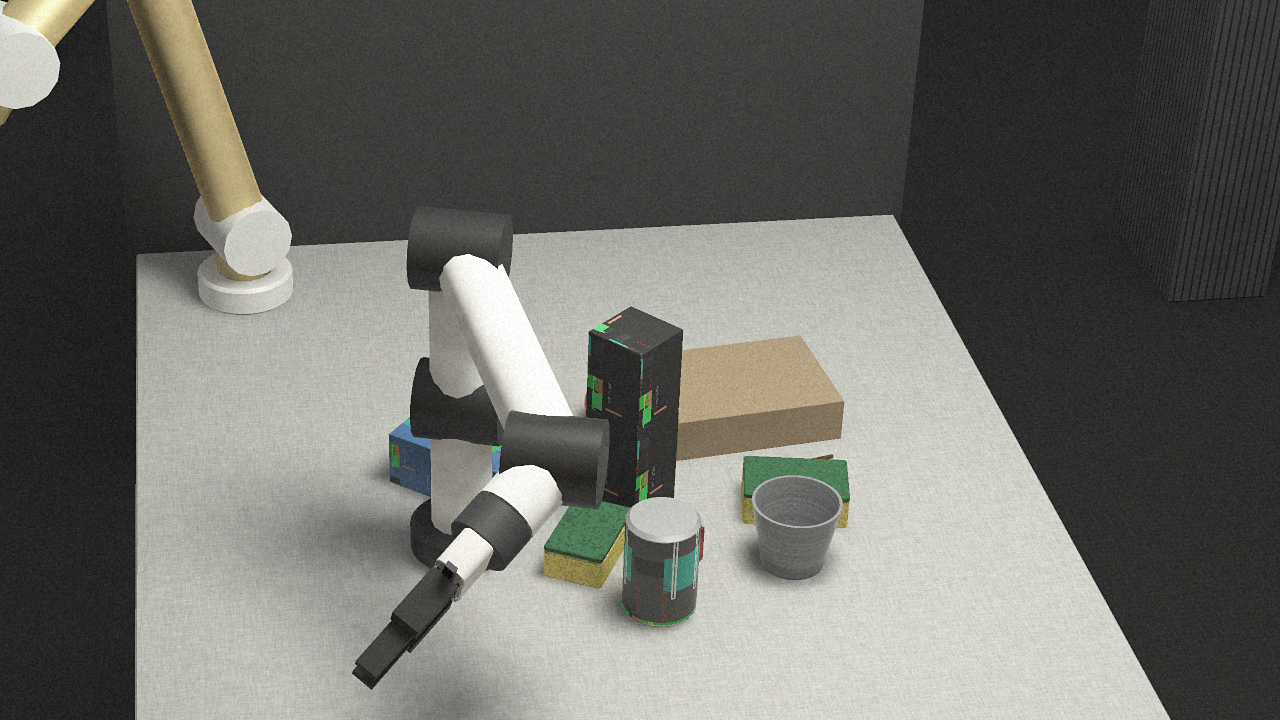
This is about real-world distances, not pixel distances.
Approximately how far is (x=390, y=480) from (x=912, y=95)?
2.935 ft

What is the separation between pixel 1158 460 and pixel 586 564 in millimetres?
1588

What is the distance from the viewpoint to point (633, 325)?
2.426 m

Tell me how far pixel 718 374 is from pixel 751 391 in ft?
0.159

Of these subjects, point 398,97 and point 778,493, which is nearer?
point 778,493

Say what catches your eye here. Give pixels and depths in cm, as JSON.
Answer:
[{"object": "can", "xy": [661, 561], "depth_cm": 230.2}, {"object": "sponge", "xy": [586, 544], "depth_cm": 239.6}]

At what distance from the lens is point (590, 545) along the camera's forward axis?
7.857 feet

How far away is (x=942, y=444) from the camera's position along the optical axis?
2643mm

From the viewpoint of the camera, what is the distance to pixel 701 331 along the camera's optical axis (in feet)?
9.281

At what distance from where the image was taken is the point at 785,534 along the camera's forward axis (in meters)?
2.380

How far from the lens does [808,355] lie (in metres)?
2.696

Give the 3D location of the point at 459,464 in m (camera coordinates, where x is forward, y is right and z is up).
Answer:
(2.359, -0.178, -0.103)

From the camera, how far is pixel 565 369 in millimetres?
2746

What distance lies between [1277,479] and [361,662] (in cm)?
208.2

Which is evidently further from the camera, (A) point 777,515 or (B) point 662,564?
(A) point 777,515

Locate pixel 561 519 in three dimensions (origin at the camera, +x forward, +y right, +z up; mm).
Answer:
(2431, -80, -162)

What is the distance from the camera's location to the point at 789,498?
2454 millimetres

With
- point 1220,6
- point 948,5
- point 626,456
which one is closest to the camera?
point 626,456
